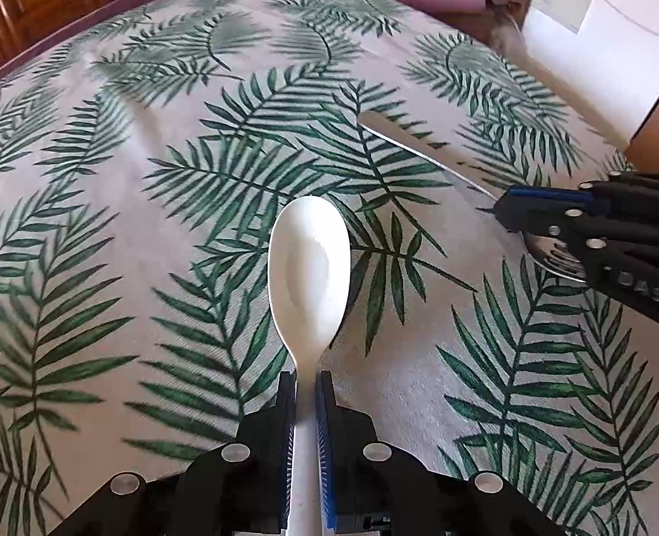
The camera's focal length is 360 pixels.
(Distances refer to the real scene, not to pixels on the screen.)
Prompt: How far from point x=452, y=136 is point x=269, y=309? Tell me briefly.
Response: Looks like 16.2 centimetres.

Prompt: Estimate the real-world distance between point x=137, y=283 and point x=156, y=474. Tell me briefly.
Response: approx 8.4 centimetres

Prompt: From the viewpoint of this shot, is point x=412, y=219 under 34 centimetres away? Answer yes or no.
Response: yes

